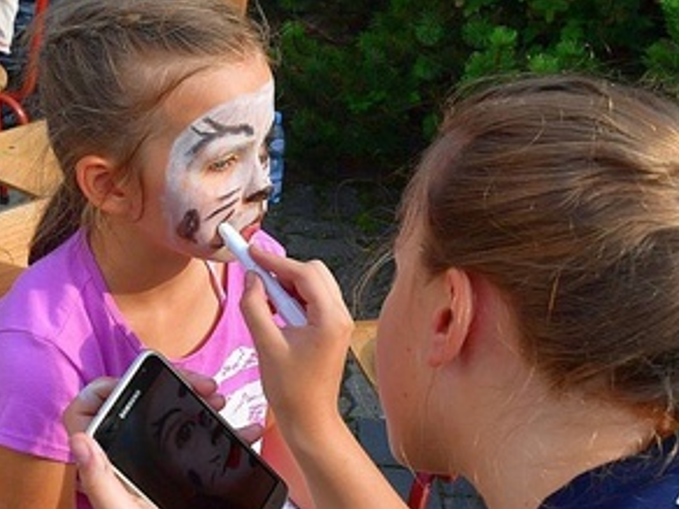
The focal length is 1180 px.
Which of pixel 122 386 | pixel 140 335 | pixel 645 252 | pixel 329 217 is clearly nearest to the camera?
pixel 645 252

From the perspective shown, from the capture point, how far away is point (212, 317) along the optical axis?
181 cm

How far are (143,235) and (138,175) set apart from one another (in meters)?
0.09

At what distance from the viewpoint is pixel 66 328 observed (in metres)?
1.54

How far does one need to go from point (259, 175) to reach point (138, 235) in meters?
0.20

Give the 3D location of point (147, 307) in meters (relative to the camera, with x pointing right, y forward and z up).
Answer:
(-0.28, 1.69, -0.08)

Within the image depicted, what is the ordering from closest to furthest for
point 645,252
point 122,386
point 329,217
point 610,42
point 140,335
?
point 645,252 → point 122,386 → point 140,335 → point 610,42 → point 329,217

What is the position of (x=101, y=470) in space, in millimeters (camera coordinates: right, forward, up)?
(-249, 1211, -226)

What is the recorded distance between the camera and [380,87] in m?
3.95

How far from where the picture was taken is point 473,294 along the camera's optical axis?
112 centimetres

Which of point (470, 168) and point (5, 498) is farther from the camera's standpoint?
point (5, 498)

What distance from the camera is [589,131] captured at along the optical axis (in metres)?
1.10

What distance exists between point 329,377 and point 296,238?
309 cm

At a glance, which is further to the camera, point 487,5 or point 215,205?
point 487,5

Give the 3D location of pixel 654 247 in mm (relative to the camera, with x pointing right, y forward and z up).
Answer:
(272, 1044, 5)

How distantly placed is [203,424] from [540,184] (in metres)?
0.59

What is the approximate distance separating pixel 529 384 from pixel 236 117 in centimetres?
73

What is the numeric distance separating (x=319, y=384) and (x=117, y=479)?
24 cm

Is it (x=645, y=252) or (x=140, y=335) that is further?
(x=140, y=335)

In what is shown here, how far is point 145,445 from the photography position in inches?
54.3

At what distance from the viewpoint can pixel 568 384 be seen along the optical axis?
1.09 metres

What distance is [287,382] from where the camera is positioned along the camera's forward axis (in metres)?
1.26

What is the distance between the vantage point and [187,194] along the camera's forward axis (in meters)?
1.65
